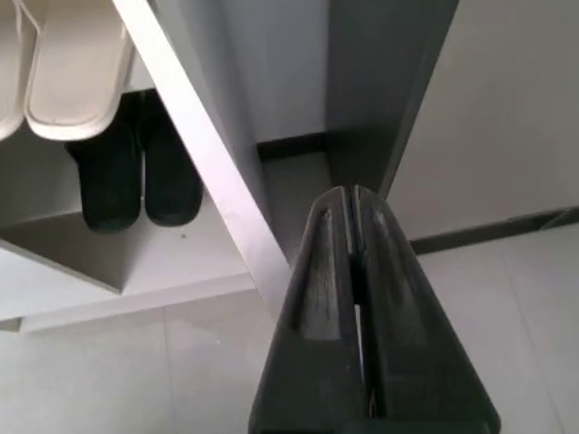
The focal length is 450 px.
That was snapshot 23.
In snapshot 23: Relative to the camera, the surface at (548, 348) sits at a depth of 38.0 inches.
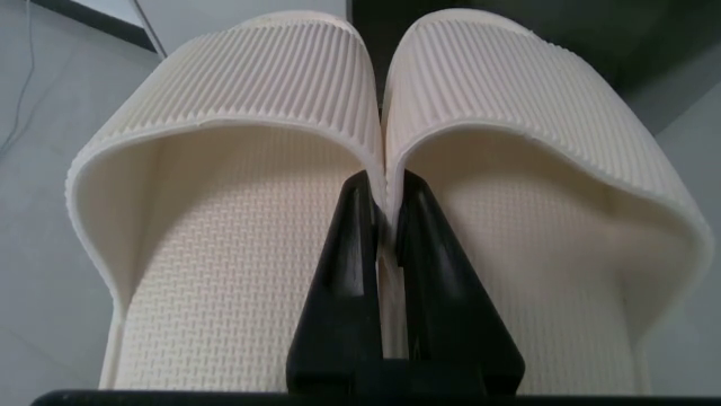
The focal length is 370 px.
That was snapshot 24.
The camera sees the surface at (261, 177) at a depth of 9.3 inches.
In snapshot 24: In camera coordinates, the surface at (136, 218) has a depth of 8.0 inches.
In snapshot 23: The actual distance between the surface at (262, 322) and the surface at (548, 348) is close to 25.6 inches.
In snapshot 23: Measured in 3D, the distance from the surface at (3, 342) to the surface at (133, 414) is 13.1 inches.
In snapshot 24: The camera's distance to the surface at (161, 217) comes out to 8.6 inches.
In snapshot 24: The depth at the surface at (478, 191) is 7.7 inches.
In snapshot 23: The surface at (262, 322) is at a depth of 39.7 inches.
